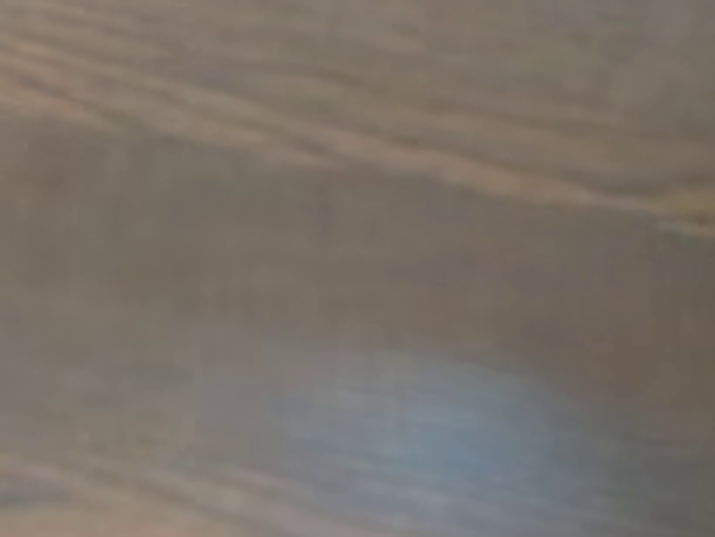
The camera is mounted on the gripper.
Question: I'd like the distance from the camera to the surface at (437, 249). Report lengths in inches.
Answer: Approx. 19.8 in

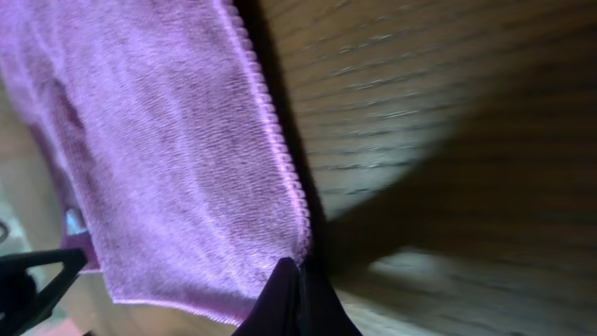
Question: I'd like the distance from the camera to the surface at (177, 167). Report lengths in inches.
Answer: Approx. 4.8 in

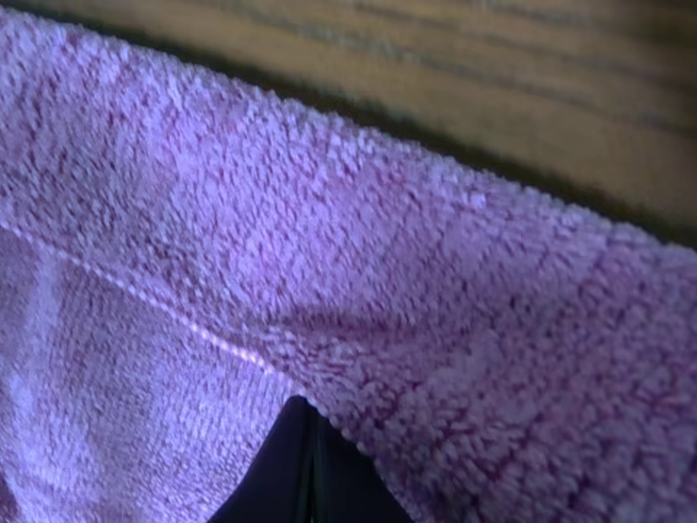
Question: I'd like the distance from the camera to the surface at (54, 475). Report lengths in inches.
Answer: Approx. 4.2 in

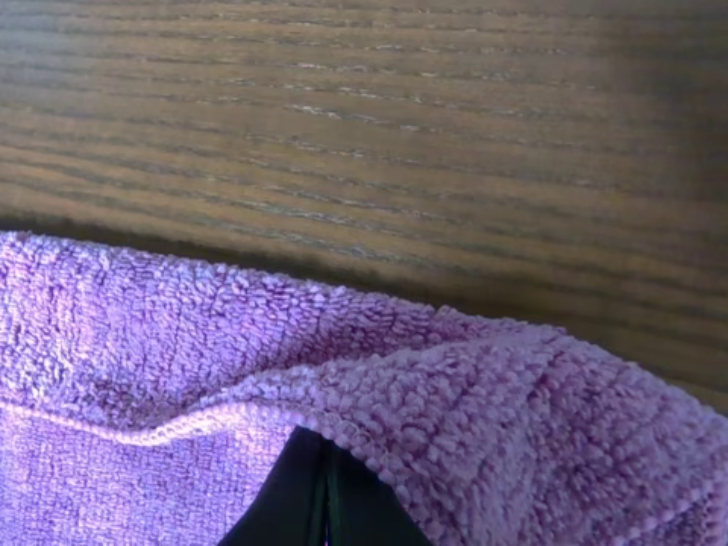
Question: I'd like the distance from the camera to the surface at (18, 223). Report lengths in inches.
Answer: Approx. 5.5 in

